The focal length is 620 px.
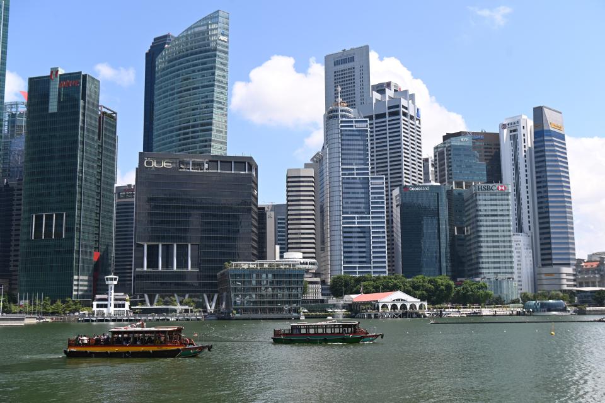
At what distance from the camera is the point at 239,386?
7312cm

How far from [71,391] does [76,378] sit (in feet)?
33.7

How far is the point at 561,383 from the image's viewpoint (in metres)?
74.9

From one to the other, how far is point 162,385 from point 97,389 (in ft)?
24.1

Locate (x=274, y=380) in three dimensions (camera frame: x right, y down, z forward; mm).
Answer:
(-3500, 22334, 77250)

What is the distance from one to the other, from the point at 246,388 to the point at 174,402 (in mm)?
10679

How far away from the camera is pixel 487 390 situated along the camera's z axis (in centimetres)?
6956

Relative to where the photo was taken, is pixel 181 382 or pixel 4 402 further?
pixel 181 382

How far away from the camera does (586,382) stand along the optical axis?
2970 inches

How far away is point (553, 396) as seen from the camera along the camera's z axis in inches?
2621

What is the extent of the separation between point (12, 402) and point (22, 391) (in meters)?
6.17

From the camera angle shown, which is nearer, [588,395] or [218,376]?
[588,395]

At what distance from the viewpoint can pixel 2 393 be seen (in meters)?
68.6

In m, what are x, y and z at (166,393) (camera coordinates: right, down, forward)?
(-14.97, 21.19, 68.25)

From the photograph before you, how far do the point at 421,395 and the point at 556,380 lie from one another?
21.0m

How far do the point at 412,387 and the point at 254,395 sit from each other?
18.4 m

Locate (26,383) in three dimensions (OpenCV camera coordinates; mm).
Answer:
(-33626, 22135, 75500)

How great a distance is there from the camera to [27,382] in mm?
76000

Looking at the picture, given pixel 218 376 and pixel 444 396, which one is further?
pixel 218 376

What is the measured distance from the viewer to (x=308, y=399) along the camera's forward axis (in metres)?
65.1

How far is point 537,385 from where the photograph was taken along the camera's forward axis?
239ft
